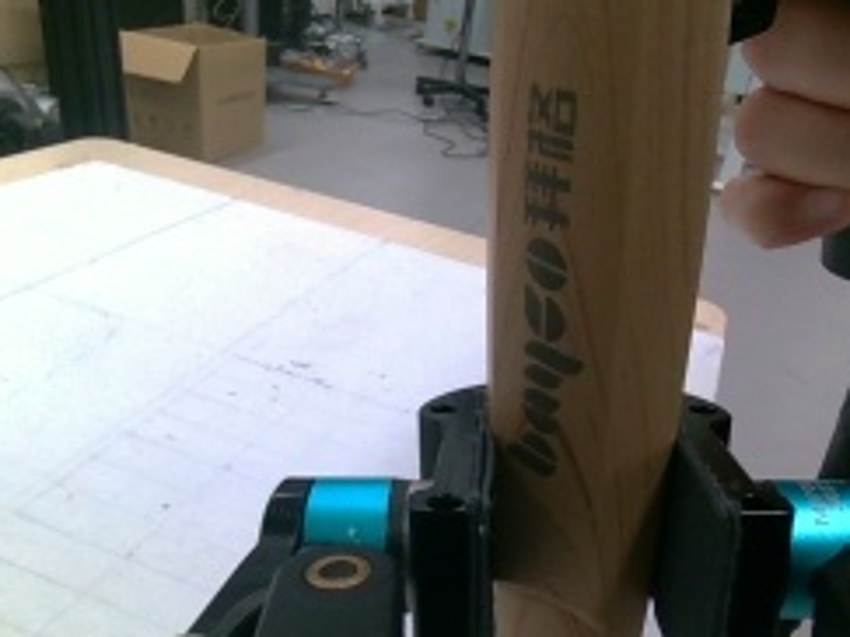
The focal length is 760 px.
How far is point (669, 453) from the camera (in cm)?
8.8
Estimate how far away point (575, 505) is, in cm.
8.7
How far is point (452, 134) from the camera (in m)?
3.363
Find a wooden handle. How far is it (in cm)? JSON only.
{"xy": [610, 61], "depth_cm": 7.3}
